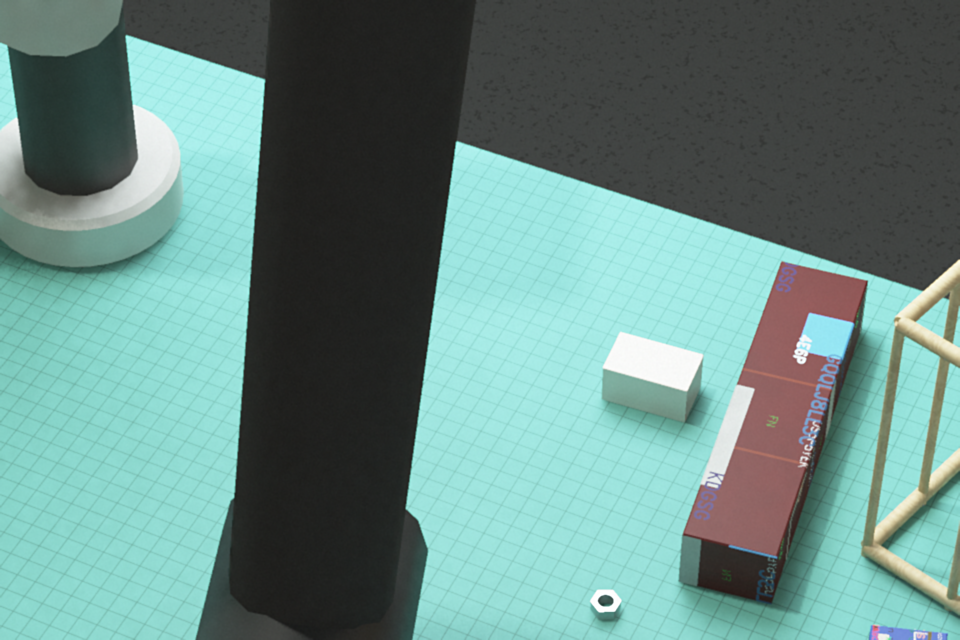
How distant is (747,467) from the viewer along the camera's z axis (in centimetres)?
145.4

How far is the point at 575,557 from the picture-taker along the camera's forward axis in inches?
57.49

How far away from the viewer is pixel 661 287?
1.594 metres

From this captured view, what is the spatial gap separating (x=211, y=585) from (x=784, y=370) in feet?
1.172

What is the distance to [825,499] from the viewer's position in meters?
1.488

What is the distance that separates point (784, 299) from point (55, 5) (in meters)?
0.402

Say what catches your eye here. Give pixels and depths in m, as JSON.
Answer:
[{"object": "box", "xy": [773, 434], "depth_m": 1.469}, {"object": "block", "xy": [652, 377], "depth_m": 1.513}]

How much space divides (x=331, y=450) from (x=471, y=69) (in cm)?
157.1

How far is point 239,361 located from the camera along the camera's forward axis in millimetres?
1553

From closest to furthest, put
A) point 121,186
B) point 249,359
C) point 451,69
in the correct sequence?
point 451,69, point 249,359, point 121,186

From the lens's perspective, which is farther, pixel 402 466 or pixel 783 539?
pixel 783 539

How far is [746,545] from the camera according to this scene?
1.419 meters

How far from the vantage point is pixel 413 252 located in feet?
3.590

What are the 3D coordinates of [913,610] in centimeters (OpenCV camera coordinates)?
(21.1, 14.1, 143.8)

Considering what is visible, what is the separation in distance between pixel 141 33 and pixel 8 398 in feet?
4.081

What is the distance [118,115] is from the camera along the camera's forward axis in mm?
1568

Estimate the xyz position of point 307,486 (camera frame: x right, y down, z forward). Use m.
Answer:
(-0.069, 0.066, 1.177)

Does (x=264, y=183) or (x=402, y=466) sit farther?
(x=402, y=466)
